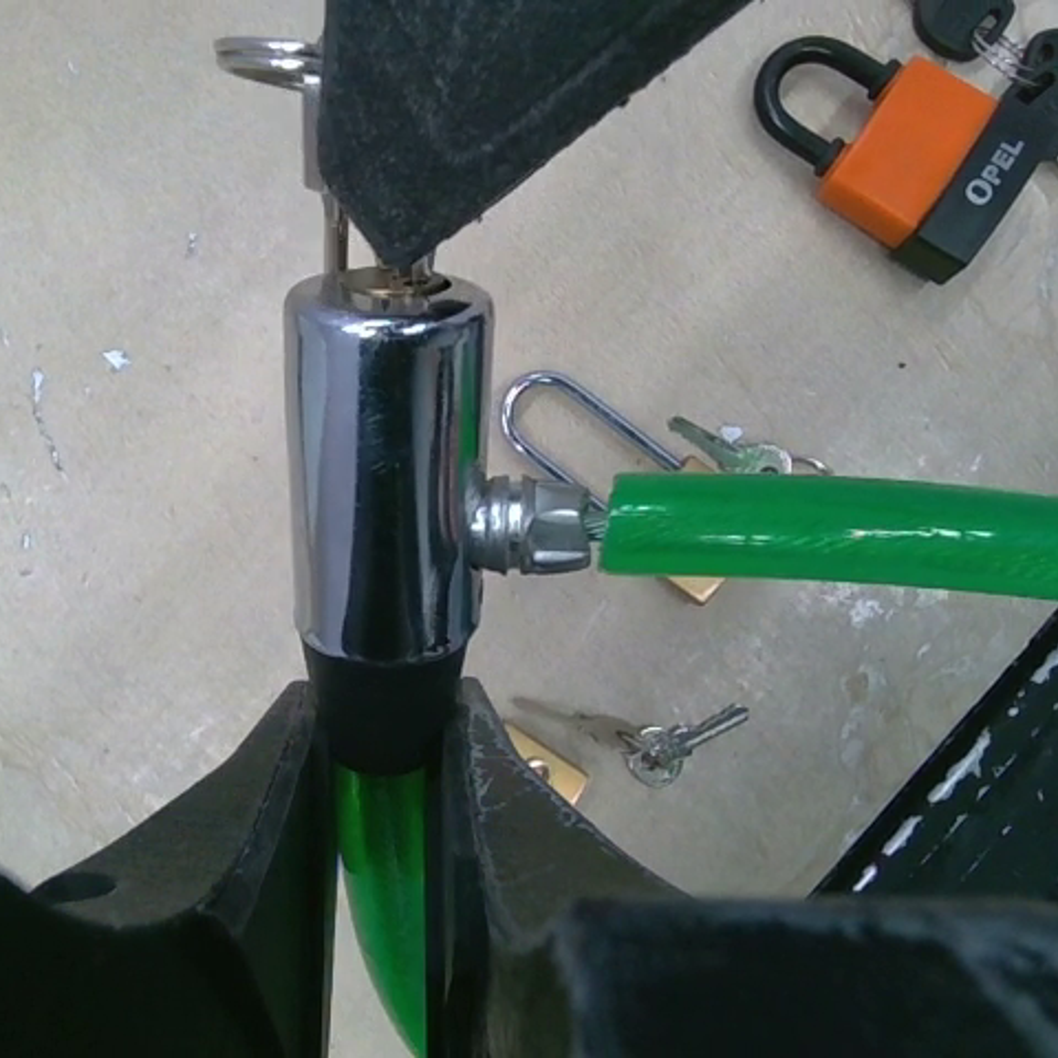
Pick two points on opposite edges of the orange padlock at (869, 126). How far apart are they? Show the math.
Real span ≈ 5.7 cm
Opposite edges: (768, 62), (950, 178)
Span in the image = √((950 - 768)² + (178 - 62)²) = 216 px
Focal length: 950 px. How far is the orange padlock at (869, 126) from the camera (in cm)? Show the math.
Distance = focal length × real span / span in the image = 950 × 5.7 / 216 = 25.1 cm
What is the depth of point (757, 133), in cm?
25.8
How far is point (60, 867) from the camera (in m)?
0.243
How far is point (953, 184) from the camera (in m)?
0.236
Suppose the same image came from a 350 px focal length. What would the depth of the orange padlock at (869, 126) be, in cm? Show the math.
Distance = focal length × real span / span in the image = 350 × 5.7 / 216 = 9.2 cm
